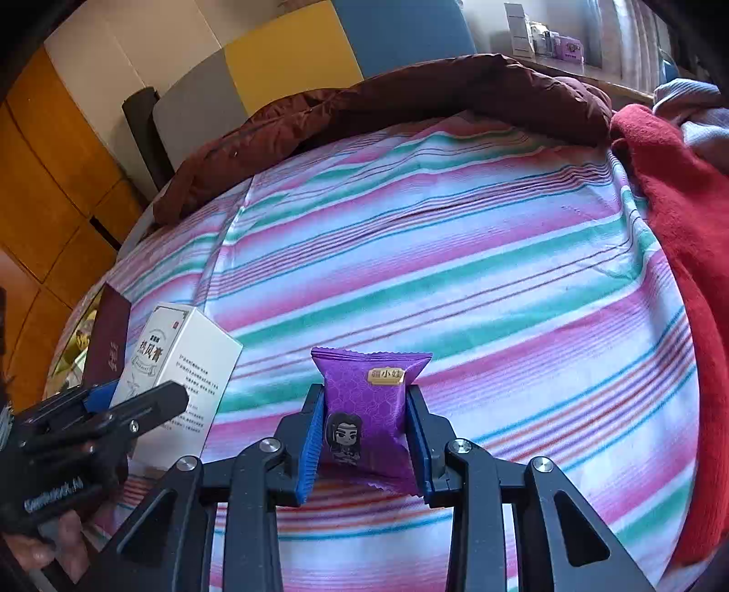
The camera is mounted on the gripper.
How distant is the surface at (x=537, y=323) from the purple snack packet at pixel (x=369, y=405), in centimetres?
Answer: Approximately 10.3 cm.
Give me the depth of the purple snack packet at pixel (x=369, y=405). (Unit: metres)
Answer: 0.105 m.
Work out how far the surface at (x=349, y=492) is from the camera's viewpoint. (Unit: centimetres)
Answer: 11.4 cm or so.
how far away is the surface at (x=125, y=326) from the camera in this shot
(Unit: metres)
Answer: Somewhere near 0.266 m.
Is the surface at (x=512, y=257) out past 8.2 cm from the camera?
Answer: Yes
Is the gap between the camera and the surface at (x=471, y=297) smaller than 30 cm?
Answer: Yes
